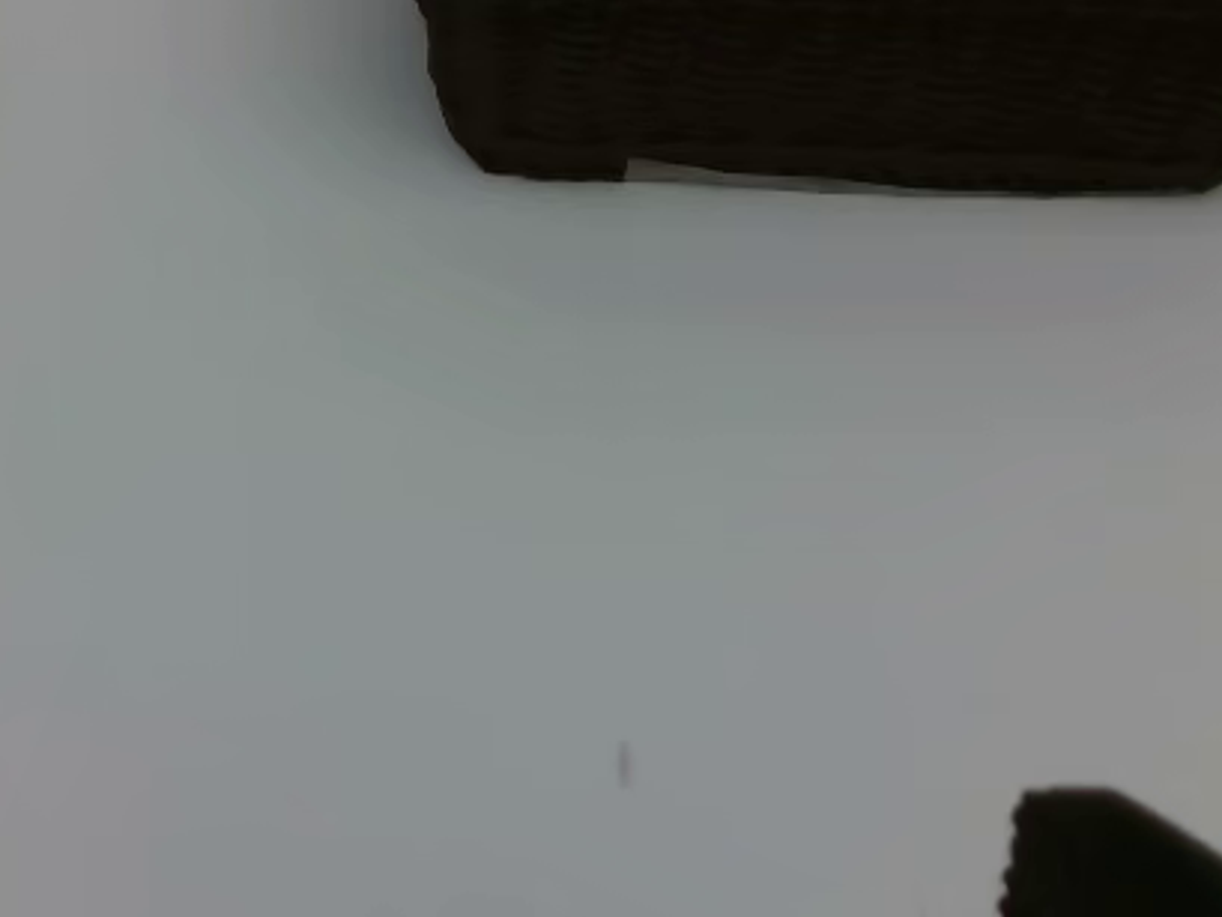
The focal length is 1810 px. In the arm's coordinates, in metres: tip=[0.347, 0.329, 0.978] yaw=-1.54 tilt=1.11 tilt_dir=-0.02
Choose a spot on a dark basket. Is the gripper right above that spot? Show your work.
Dark basket: pixel (1106, 55)
Spot straight below the gripper: below the image
Offset right in the image ≈ 0.217 m
Offset up in the image ≈ 0.326 m
Image right, in the arm's axes = (cos(yaw), sin(yaw)) = (cos(-1.54), sin(-1.54)) = (0.031, -1.000)
Image up, in the arm's axes = (-sin(yaw), cos(yaw)) = (1.000, 0.031)
Move = offset right × image right + offset up × image up = 0.217 × (0.031, -1.000) + 0.326 × (1.000, 0.031) = (0.333, -0.207) m
New position = tip + move = (0.347, 0.329) + (0.333, -0.207) = (0.680, 0.122) m
Distance to move = √(0.333² + (-0.207)²) = 0.392 m
Lined up (within 0.02 m)? 0.392 ≥ 0.02, so no
